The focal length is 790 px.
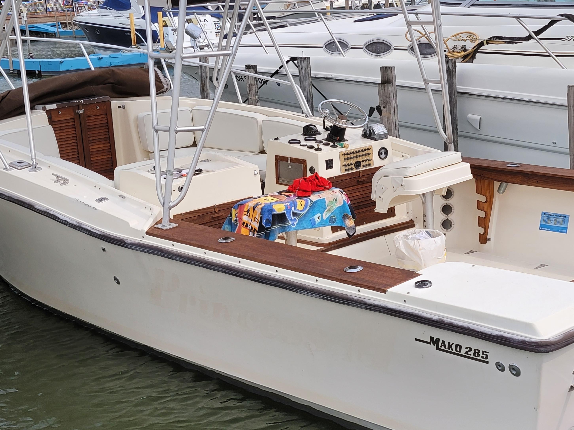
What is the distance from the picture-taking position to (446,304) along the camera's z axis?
10.1 ft

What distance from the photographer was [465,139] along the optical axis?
711cm

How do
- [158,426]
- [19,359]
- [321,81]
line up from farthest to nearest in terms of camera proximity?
1. [321,81]
2. [19,359]
3. [158,426]

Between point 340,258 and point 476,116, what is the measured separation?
372 cm

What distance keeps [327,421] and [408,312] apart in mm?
1024

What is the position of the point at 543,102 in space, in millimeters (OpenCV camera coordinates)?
(2099, -918, 6400)

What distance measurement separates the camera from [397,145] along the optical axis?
16.7ft

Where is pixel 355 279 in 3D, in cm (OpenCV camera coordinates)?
(29, 28, 336)

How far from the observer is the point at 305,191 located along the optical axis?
13.3 feet

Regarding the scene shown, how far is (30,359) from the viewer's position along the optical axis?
475 cm

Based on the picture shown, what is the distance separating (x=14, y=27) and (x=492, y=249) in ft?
10.4

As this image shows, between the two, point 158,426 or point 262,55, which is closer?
point 158,426

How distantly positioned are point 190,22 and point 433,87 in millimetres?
11133

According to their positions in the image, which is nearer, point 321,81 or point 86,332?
point 86,332

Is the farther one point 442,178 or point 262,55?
point 262,55

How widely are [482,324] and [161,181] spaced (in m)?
2.01

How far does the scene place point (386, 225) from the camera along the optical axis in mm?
4866

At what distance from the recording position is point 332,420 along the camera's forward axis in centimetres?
385

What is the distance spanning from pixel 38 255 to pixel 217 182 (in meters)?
1.33

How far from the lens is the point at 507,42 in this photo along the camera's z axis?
6919mm

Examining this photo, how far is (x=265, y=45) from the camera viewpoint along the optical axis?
795cm

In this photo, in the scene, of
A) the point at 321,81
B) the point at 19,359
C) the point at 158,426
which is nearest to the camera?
the point at 158,426

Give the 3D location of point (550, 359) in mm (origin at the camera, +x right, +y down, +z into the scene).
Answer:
(954, 524, 2871)
